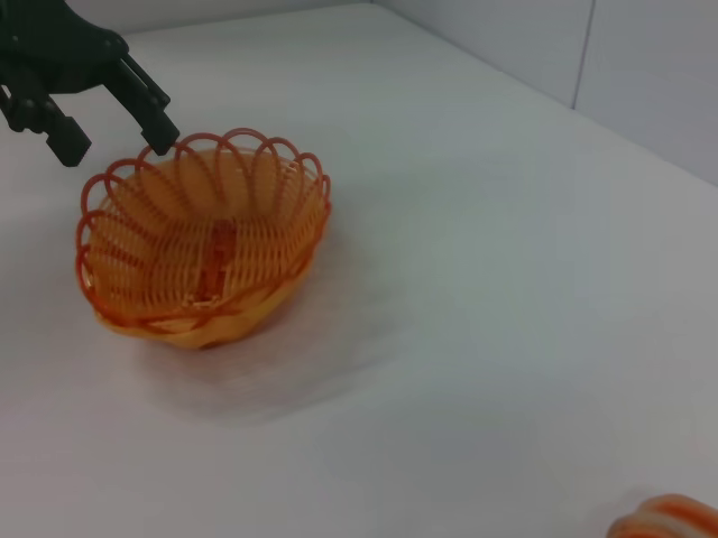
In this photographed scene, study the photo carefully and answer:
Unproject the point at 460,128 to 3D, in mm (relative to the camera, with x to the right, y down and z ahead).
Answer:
(78, -118, 566)

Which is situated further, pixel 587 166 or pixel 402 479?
pixel 587 166

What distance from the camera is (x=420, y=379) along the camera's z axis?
0.331 metres

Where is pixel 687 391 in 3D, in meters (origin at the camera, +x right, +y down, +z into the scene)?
(0.152, 0.057, 0.324)

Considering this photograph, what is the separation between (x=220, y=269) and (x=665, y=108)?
0.345 meters

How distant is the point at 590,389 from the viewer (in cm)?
32.5

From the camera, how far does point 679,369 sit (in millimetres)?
337

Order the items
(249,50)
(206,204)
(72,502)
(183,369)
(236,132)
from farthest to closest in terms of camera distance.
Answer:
(249,50) > (236,132) > (206,204) > (183,369) > (72,502)

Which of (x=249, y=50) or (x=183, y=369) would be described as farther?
(x=249, y=50)

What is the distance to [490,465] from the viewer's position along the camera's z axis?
0.290 metres

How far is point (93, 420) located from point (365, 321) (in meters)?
0.141

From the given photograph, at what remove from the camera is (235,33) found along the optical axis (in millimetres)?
779

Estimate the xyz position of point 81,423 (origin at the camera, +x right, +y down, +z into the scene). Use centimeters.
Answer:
(-13.0, 6.9, 31.2)

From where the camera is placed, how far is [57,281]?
0.401 m

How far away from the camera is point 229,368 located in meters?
0.340

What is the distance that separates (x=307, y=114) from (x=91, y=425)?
35.8 centimetres

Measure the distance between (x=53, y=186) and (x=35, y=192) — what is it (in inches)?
0.49

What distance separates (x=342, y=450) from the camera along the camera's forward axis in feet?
0.976

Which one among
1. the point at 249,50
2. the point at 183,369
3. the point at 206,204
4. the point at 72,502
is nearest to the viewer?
the point at 72,502

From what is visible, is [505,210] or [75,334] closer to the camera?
[75,334]

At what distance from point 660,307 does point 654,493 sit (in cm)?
12.8

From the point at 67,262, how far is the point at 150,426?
15.4 centimetres

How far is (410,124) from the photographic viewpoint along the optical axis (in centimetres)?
57.3
